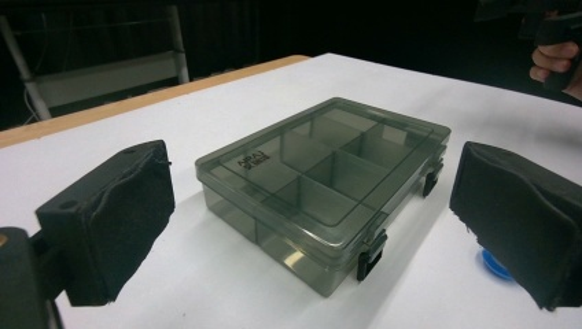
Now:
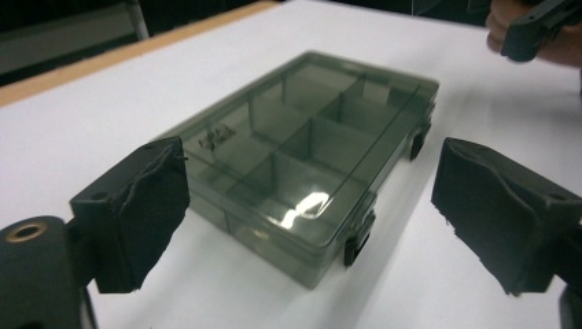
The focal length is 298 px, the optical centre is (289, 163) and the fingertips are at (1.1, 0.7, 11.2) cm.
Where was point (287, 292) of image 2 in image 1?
[304, 298]
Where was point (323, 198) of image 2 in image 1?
[340, 213]
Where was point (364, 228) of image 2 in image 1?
[376, 243]
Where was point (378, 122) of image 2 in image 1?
[393, 158]
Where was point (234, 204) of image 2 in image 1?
[266, 212]
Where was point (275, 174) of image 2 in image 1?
[300, 192]
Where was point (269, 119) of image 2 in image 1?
[298, 150]
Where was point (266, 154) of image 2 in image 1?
[295, 176]
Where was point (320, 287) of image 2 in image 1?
[334, 297]
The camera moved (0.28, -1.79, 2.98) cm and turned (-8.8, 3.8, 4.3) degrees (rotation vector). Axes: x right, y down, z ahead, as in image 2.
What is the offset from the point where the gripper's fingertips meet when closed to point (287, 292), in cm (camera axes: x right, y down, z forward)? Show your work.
Match in image 1: (304, 298)
Lens distortion: small
Corrected for the turn = (304, 298) rotated by (8.8, -3.8, -4.3) degrees = (292, 245)
Disparity in y = 245 - 292 = -47 px
Pixels from centre = 245 - 163 = 82 px
Depth = (focal length * move down - pixels from centre * move ahead) / disparity = (298 * (-1.79) - 82 * 2.98) / (-47) = (-533.42 - 244.36) / (-47) = -777.78 / (-47) = 16.5 cm
Right of the camera = (x - centre x) * depth / focal length = (287 - 289) * 16.5 / 298 = -0.1 cm
Down from the camera = (y - centre y) * depth / focal length = (292 - 163) * 16.5 / 298 = 7.1 cm
From the fingertips = (right, down, depth) - fingertips = (-0.1, 7.1, 16.5) - (1.1, 0.7, 11.2) = (-1.2, 6.4, 5.3) cm
Is that point where the fingertips would close? no
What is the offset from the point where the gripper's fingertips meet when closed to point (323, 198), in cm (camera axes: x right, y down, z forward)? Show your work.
Match in image 1: (340, 213)
Lens distortion: small
Corrected for the turn = (340, 213) rotated by (8.8, -3.8, -4.3) degrees = (321, 163)
Disparity in y = 163 - 198 = -35 px
Pixels from centre = 163 - 163 = 0 px
Depth = (focal length * move down - pixels from centre * move ahead) / disparity = (298 * (-1.79) - 0 * 2.98) / (-35) = (-533.42 - 0) / (-35) = -533.42 / (-35) = 15.2 cm
Right of the camera = (x - centre x) * depth / focal length = (323 - 289) * 15.2 / 298 = 1.7 cm
Down from the camera = (y - centre y) * depth / focal length = (198 - 163) * 15.2 / 298 = 1.8 cm
From the fingertips = (right, down, depth) - fingertips = (1.7, 1.8, 15.2) - (1.1, 0.7, 11.2) = (0.6, 1.1, 4.0) cm
Is that point where the fingertips would close? no
